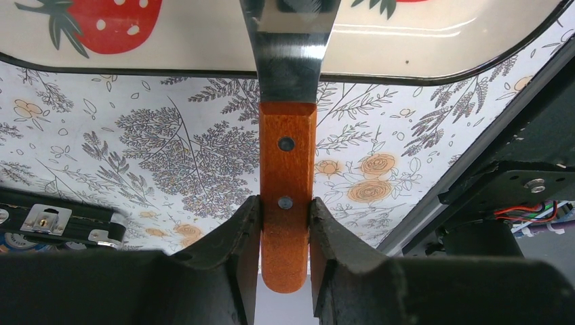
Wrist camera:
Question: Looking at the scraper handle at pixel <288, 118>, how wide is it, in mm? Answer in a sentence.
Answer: Measured across, the scraper handle at pixel <288, 118> comes to 22 millimeters.

